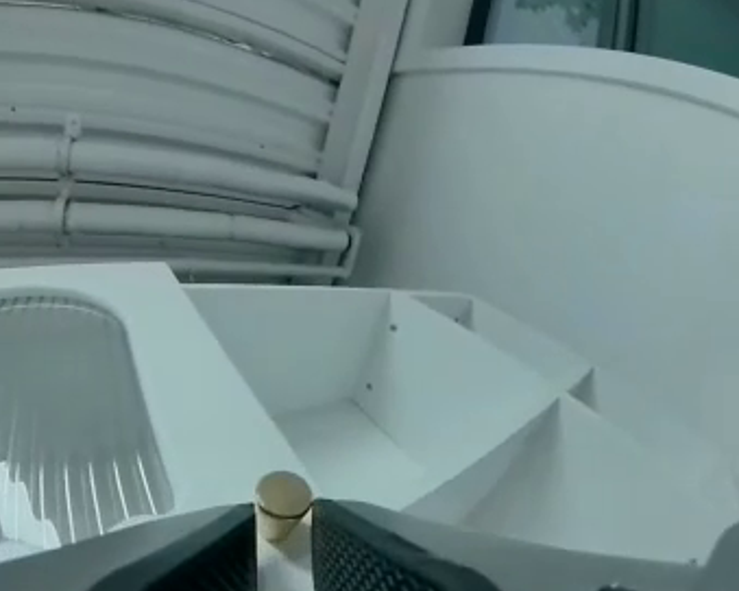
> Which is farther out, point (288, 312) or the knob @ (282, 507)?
Point (288, 312).
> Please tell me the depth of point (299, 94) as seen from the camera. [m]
~1.377 meters.
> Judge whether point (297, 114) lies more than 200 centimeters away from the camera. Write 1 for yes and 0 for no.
0
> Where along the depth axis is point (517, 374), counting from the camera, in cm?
~46.3 centimeters.
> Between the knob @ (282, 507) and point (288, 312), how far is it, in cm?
~38.0 centimeters.
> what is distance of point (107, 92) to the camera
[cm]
~84.7 centimeters.
